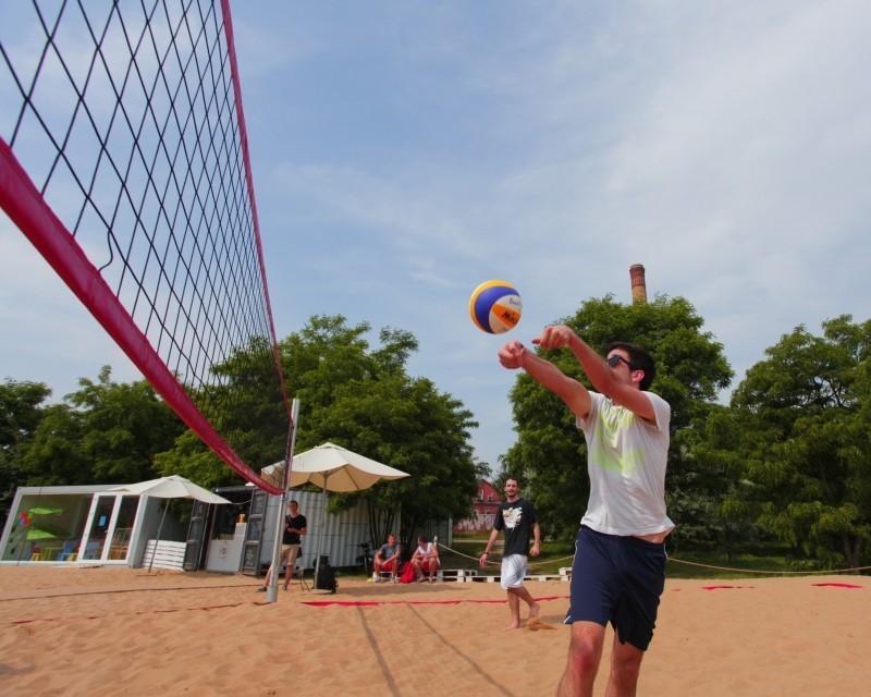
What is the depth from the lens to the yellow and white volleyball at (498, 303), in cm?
241.6
